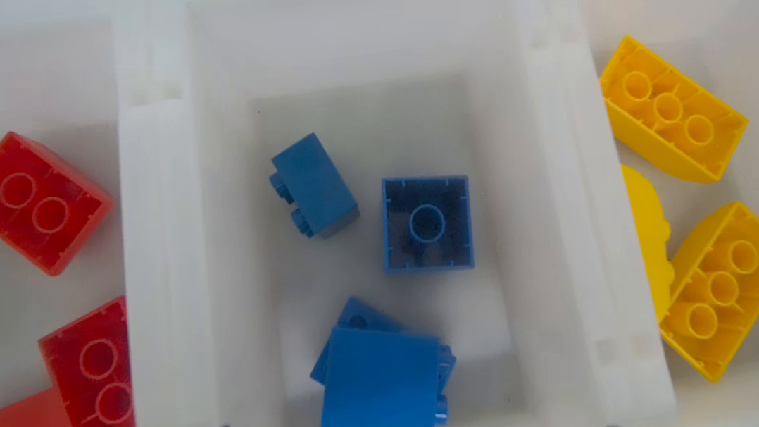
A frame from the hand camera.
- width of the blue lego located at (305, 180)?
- 2.0 cm
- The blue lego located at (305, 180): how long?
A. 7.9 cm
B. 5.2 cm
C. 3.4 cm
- C
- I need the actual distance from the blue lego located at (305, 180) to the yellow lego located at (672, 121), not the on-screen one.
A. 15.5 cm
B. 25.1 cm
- A
